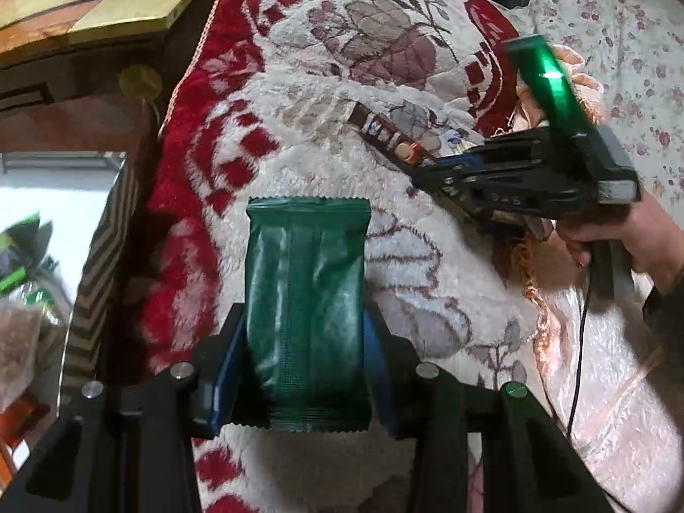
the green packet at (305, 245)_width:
1.7 in
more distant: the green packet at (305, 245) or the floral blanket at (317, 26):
The floral blanket
